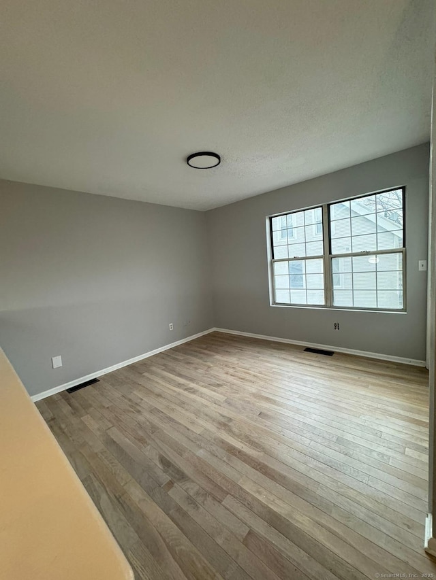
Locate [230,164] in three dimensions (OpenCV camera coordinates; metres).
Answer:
(0.14, -1.44, 2.65)

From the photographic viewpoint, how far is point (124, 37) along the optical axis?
1156 millimetres

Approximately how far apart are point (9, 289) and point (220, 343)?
120 inches

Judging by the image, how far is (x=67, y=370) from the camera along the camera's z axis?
2.95 metres

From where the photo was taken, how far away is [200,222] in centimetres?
475

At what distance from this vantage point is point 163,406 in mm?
2377

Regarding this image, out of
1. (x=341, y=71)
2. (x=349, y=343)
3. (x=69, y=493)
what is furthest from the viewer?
(x=349, y=343)

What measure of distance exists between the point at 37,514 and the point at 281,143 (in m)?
2.79

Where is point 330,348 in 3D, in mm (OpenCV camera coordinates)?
(1665, 870, 3436)

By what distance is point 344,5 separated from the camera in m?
1.09

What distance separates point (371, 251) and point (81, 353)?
408 cm

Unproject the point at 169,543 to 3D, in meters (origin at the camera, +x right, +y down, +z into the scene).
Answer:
(-0.25, 1.31, 1.19)

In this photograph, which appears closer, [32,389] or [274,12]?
[274,12]

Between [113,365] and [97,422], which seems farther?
[113,365]

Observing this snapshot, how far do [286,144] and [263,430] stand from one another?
266 centimetres

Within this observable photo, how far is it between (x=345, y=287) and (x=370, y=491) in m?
2.47

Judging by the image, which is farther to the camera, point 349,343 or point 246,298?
point 246,298

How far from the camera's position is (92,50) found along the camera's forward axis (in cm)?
121

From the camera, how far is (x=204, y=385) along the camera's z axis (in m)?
2.74

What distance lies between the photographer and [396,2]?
110 cm

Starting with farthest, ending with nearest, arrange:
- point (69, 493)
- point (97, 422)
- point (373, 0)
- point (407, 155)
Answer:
point (407, 155) → point (97, 422) → point (373, 0) → point (69, 493)

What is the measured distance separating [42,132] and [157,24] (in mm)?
1290

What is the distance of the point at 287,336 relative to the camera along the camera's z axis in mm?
3891
